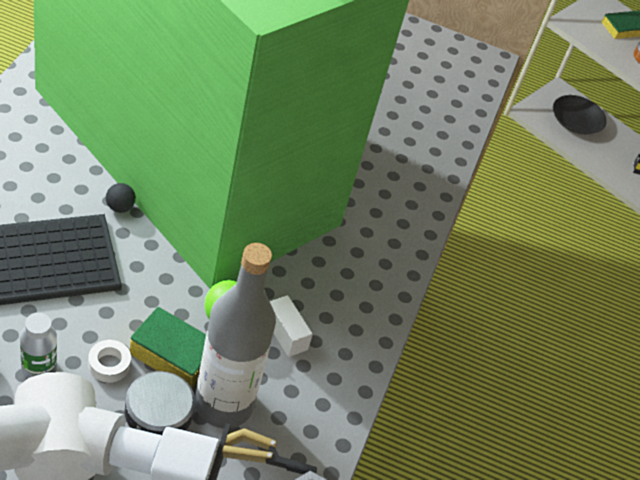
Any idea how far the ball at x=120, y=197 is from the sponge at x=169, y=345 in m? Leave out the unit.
0.26

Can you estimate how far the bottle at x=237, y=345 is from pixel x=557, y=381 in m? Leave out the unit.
1.37

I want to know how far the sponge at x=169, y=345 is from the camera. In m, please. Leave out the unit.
1.38

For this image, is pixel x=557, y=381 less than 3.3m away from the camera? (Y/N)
Y

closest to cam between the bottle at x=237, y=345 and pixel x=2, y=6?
bottle at x=237, y=345

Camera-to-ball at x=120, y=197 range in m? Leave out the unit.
1.52

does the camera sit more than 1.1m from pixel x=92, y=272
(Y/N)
Y

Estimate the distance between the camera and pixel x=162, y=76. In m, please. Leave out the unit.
1.35

